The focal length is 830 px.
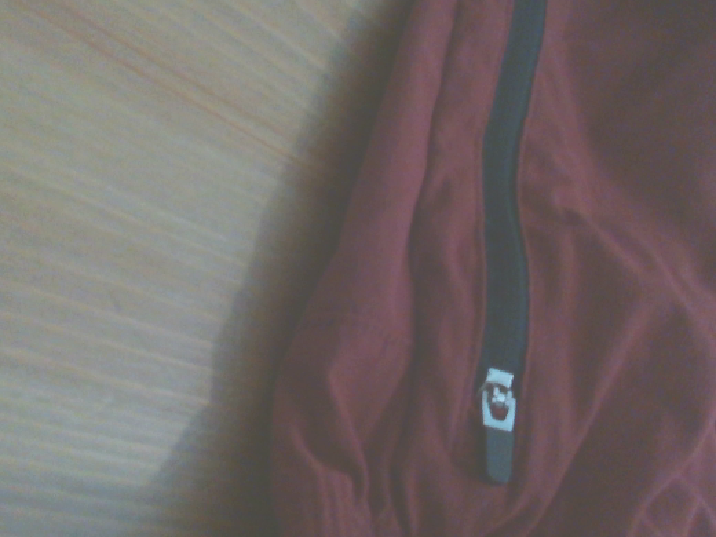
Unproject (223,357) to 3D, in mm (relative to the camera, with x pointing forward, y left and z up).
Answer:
(146, 23, -16)

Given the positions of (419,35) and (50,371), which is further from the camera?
(419,35)

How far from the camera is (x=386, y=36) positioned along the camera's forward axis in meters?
0.188

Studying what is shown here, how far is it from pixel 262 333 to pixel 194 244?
0.021 meters

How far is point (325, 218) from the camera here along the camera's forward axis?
6.58 inches

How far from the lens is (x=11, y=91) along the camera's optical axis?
4.92 inches

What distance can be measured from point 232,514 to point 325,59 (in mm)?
92

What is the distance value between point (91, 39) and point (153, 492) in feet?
0.242

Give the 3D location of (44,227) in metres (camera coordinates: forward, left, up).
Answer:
(0.126, 0.047, 0.006)

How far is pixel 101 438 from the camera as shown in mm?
129

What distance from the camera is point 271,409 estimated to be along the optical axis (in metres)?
0.152

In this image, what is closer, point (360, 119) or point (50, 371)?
point (50, 371)

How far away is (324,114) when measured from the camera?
6.72 inches

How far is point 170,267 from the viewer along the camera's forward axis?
141 mm

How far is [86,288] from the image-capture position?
0.130 meters

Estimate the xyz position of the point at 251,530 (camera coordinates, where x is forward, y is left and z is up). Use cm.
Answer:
(14.7, 1.9, -4.6)

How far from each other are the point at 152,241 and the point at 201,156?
19 millimetres

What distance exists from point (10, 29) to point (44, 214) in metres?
0.028

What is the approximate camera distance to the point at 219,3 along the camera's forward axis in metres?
0.155
